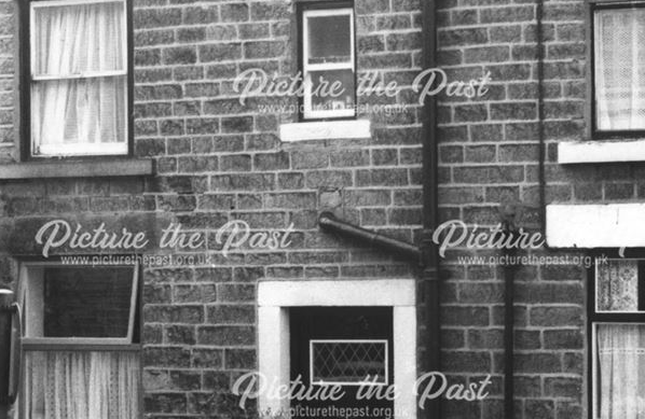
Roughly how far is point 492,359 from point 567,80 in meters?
2.30

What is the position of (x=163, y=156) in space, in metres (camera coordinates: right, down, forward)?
(-1.39, -0.46, 11.87)

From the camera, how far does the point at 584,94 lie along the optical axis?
10.6 metres

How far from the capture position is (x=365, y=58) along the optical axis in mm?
11288

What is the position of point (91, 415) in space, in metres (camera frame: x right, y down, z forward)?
(-2.08, 1.85, 12.15)

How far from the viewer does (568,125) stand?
10637 mm

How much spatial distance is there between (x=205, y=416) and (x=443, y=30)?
3.82 metres

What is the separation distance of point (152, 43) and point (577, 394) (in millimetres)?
4781

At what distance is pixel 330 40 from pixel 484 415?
135 inches

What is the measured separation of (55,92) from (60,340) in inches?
89.0

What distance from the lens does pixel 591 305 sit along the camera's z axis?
34.7 feet

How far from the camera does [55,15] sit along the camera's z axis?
40.6ft

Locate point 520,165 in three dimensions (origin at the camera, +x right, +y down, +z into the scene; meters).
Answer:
(1.58, -0.35, 10.74)

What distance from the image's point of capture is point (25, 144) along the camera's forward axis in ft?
40.8

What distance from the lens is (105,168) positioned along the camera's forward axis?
11930 mm

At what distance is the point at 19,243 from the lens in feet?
40.1

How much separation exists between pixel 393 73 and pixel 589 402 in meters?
3.12

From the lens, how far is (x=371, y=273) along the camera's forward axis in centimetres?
1119
